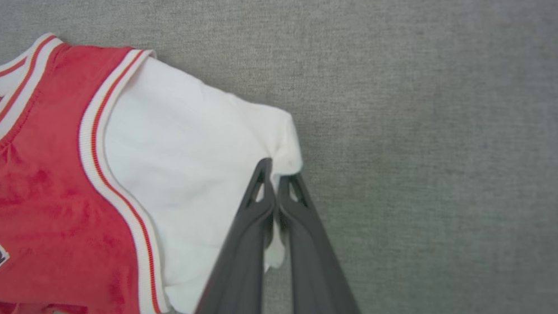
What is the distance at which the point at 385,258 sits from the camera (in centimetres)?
13.8

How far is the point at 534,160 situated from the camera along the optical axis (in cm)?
12.7

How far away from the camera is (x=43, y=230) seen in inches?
6.13

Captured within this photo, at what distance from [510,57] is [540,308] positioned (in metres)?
0.12

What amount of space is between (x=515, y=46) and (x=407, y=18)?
0.173 ft

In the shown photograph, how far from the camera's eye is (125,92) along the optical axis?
150 millimetres

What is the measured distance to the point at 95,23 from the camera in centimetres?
17.7

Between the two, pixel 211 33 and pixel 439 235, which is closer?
pixel 439 235

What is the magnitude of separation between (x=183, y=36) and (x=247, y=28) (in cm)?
4.1

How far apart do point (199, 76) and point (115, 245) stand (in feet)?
0.35

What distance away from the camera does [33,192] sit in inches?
6.45

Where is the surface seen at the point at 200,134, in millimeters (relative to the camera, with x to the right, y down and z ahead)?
(-39, -11, 135)

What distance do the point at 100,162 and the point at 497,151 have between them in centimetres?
20.3

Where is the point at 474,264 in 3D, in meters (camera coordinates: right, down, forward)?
(0.093, 0.051, 0.130)

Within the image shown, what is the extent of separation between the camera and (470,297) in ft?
0.43

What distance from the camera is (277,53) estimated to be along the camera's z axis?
5.90 inches

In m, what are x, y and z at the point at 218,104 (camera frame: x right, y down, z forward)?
(-0.029, -0.026, 0.131)

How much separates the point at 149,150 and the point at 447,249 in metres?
0.16

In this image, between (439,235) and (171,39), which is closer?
(439,235)

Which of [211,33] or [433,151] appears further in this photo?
[211,33]

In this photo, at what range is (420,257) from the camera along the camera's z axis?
0.443ft
